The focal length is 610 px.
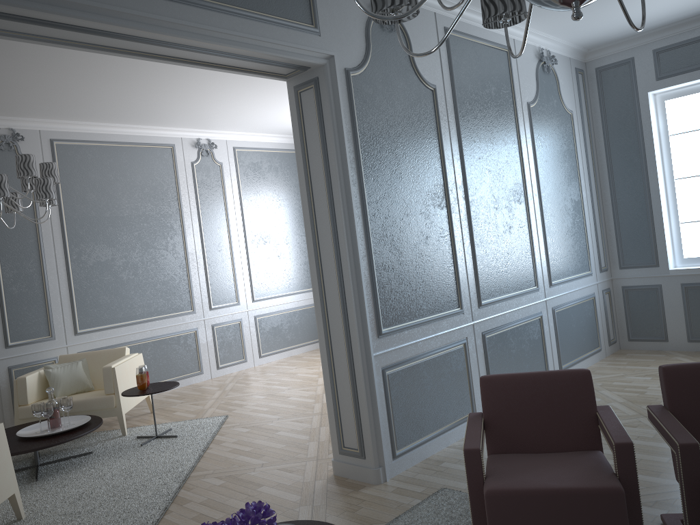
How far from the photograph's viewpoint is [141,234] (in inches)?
244

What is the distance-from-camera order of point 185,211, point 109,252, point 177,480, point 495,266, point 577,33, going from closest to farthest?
point 177,480, point 495,266, point 577,33, point 109,252, point 185,211

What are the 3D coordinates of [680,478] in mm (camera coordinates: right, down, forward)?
(1100, 753, 2017)

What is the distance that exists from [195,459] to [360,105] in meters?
2.44

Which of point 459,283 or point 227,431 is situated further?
point 227,431

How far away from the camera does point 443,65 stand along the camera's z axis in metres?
3.89

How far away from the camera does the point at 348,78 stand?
321 cm

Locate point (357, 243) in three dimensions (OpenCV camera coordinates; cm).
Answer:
(4, -4, 315)

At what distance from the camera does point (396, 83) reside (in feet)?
11.6

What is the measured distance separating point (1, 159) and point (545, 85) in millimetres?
4690

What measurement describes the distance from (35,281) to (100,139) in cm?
151

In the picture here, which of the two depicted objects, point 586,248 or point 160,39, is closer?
point 160,39

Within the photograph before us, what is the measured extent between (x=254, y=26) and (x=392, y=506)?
233 cm

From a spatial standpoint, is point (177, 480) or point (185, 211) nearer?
point (177, 480)

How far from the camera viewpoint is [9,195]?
3641 millimetres

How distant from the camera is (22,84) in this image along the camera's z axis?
4.52 meters

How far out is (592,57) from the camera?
5516mm

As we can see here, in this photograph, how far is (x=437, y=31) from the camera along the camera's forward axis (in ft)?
12.7

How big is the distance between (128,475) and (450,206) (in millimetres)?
2598

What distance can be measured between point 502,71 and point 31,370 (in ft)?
15.3

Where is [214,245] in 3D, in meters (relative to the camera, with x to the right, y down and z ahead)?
(-1.52, -0.08, 6.81)

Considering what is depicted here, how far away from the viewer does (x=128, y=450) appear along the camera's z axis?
4.28 metres

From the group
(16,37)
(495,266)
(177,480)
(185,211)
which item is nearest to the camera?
(16,37)
